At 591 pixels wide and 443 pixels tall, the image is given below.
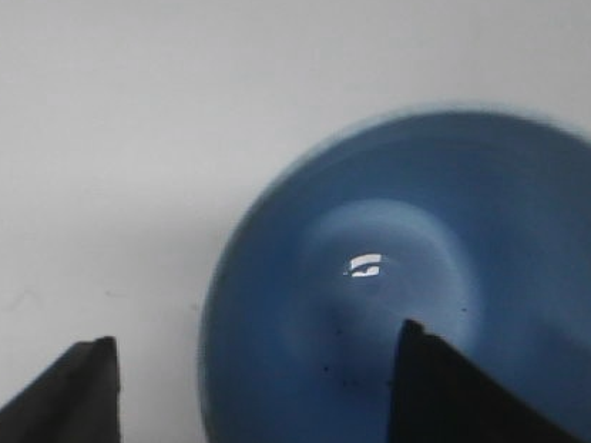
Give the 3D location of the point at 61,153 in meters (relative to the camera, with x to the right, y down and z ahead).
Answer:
(-0.062, -0.018, 0.182)

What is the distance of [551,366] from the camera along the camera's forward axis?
17.3cm

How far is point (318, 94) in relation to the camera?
188 mm

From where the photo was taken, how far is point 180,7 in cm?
18.7

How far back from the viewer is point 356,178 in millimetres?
183

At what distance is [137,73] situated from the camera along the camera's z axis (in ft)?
0.606

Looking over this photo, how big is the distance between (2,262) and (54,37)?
2.42 inches

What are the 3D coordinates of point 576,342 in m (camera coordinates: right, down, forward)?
(0.066, 0.029, 0.171)

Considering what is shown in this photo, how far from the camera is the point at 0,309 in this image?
0.178 meters

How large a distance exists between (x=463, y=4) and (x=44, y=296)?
0.136 meters

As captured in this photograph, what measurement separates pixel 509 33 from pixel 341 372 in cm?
10.1

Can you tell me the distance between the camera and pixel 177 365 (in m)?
0.180

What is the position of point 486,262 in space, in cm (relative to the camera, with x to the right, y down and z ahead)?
(4.8, 1.1, 18.2)

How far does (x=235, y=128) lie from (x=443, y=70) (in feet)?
0.190

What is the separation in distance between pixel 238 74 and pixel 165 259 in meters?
0.053

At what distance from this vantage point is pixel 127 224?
0.595 ft

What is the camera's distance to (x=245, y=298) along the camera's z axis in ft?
0.590

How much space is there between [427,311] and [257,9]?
0.302 feet
